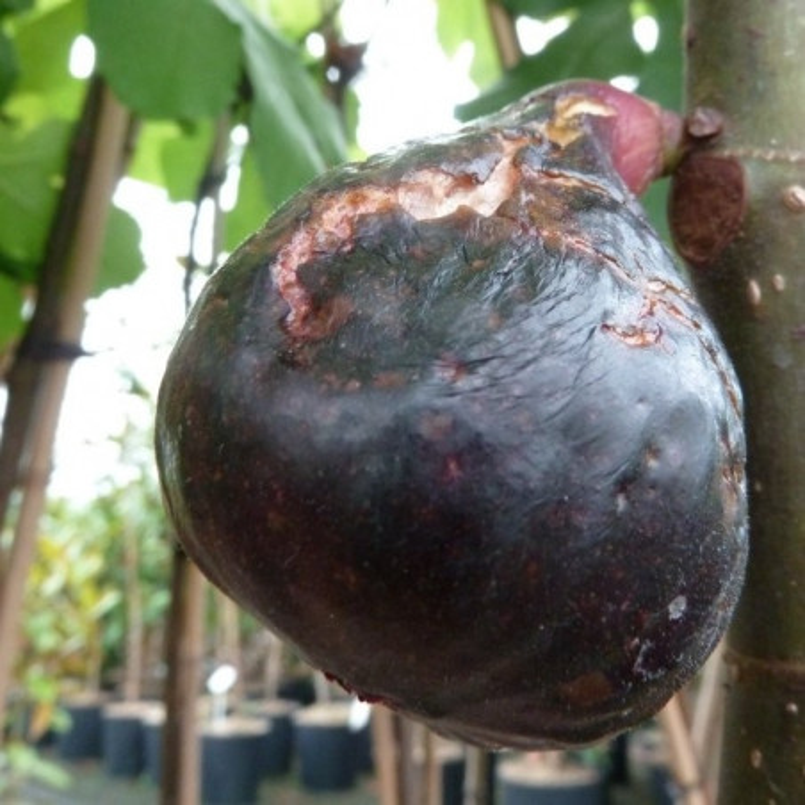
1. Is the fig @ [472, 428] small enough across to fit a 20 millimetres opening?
No
